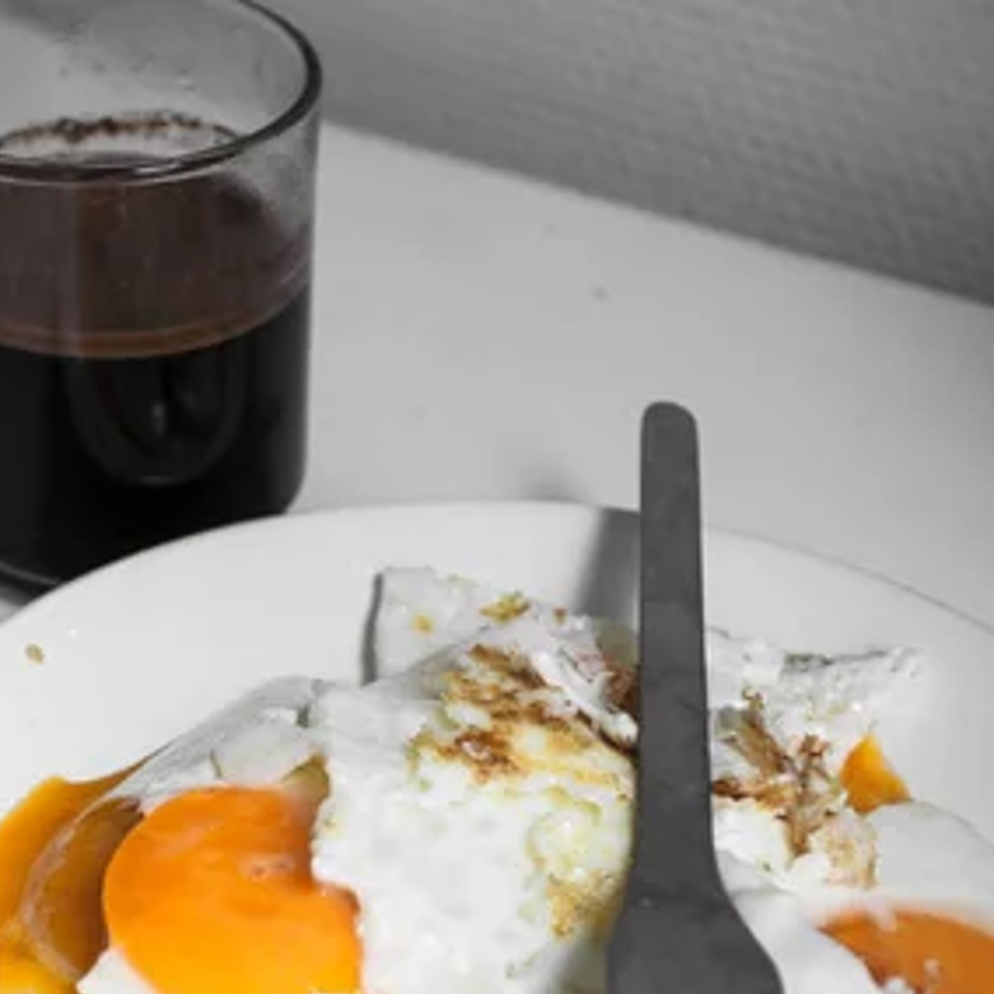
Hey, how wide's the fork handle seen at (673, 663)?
approximately 0.01 m
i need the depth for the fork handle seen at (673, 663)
approximately 0.55 m
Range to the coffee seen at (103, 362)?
approximately 0.58 m
